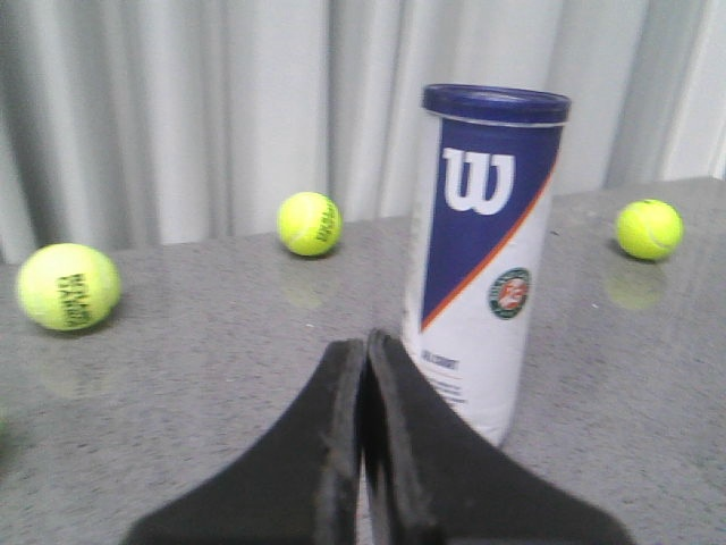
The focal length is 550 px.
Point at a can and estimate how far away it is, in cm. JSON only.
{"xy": [490, 144], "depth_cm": 25.9}
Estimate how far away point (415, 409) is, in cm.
8.8
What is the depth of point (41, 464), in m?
0.323
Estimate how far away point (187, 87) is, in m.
0.549
